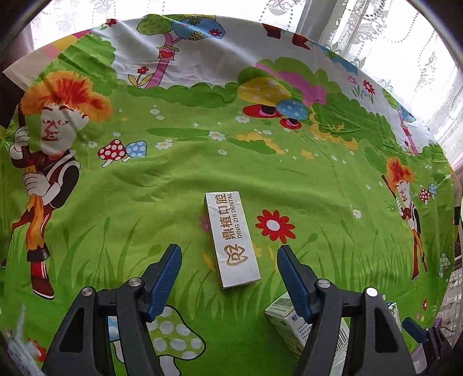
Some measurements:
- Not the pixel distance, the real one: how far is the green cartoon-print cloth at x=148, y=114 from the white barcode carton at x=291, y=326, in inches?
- About 10 in apart.
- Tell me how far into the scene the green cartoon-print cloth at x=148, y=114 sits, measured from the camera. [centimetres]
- It's roughly 20 cm from the lens.
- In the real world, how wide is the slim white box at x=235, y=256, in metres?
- It's about 0.03 m across.
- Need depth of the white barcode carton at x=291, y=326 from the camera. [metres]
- Close to 0.09 m.
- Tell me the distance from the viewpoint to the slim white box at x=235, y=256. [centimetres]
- Its depth is about 13 cm.
